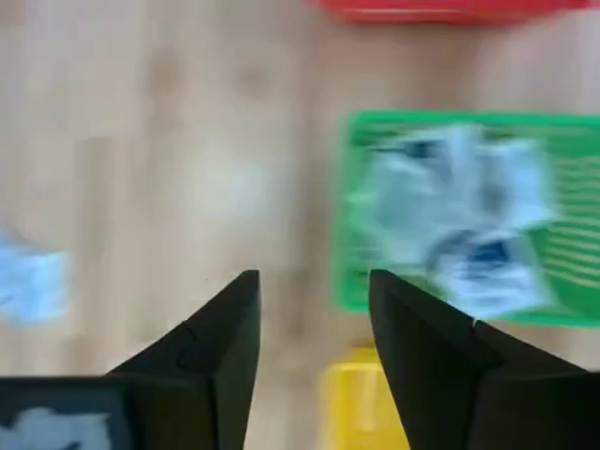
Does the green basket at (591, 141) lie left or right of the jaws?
right

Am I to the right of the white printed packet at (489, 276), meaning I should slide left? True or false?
False

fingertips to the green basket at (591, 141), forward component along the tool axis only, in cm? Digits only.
12.4

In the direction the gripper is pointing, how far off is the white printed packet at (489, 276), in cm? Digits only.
10.0

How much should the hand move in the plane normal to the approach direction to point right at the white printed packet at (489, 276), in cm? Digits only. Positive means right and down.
(10.0, 4.7)

